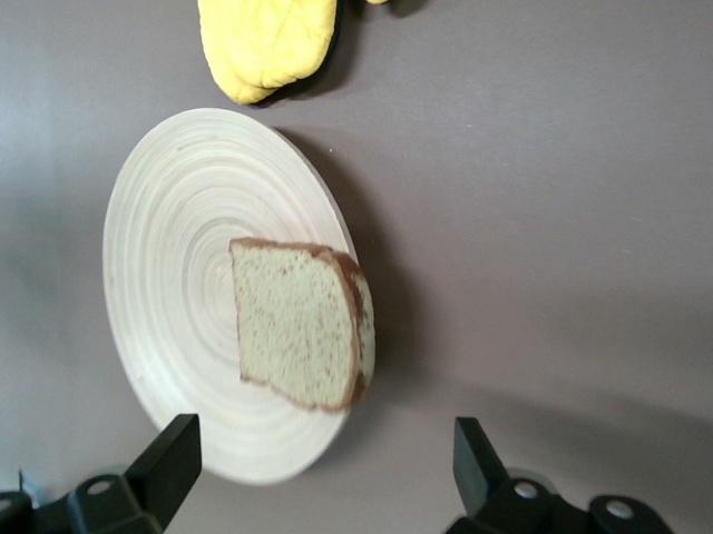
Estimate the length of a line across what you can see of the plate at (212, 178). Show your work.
Physical span ≈ 29.7 cm
Edges: (218, 474), (235, 112)
Apparent span = √((235 − 218)² + (474 − 112)²) = 362 px
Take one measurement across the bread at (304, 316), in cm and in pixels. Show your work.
Physical span ≈ 10.9 cm
Edges: (298, 244), (312, 409)
Apparent span = √((312 − 298)² + (409 − 244)²) = 166 px
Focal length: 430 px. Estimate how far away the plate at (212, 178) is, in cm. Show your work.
Depth = focal length × physical span ÷ apparent span = 430 × 29.7 ÷ 362 = 35.3 cm
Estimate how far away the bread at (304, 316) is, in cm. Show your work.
Depth = focal length × physical span ÷ apparent span = 430 × 10.9 ÷ 166 = 28.2 cm
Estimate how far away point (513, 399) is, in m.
0.265
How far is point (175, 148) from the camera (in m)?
0.351
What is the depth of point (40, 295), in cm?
59.9
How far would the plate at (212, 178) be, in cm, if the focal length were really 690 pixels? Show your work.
Depth = focal length × physical span ÷ apparent span = 690 × 29.7 ÷ 362 = 56.6 cm
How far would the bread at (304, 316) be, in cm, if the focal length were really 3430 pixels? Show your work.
Depth = focal length × physical span ÷ apparent span = 3430 × 10.9 ÷ 166 = 225.2 cm
